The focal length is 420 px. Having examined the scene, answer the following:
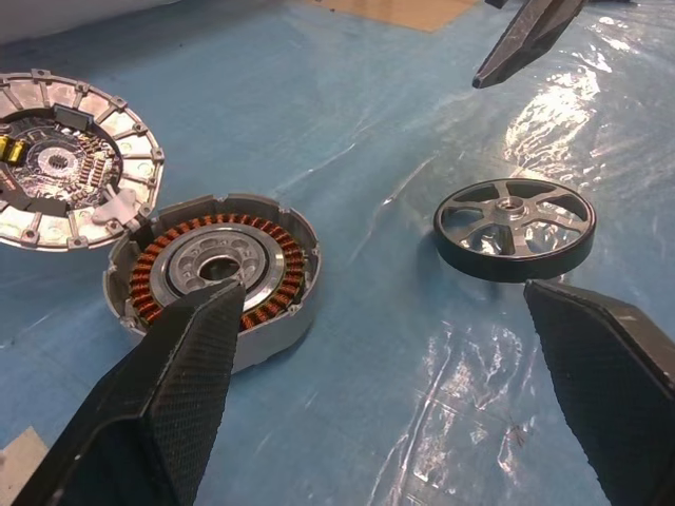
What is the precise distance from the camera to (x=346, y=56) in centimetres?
45.7

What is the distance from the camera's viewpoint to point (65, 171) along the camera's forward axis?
0.631 ft

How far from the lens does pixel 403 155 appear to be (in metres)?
0.31

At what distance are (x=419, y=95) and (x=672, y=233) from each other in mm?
232

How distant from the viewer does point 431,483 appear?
15.3 cm

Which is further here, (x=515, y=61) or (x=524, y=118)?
(x=524, y=118)

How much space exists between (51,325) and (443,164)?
261 millimetres

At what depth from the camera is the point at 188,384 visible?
0.233ft

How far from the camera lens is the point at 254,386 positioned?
0.18 metres

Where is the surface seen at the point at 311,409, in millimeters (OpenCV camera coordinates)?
(-10, 63, 172)

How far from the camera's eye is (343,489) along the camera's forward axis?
5.97 inches

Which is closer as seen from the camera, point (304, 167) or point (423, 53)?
point (304, 167)

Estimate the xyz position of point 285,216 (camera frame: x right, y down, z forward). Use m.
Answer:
(-0.025, -0.020, 0.208)

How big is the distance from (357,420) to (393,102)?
11.73 inches

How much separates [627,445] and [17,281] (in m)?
0.26

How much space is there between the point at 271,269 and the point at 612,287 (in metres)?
0.19

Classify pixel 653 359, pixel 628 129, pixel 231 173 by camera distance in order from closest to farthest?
pixel 653 359 < pixel 231 173 < pixel 628 129

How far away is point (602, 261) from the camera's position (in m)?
0.25

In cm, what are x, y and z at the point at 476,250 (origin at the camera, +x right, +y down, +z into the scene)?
(7.2, -0.3, 21.5)

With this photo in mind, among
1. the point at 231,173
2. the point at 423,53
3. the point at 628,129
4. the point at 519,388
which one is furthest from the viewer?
the point at 423,53

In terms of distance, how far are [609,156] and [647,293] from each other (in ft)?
0.48

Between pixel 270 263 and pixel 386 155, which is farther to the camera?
pixel 386 155

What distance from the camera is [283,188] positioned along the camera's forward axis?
28.0 cm
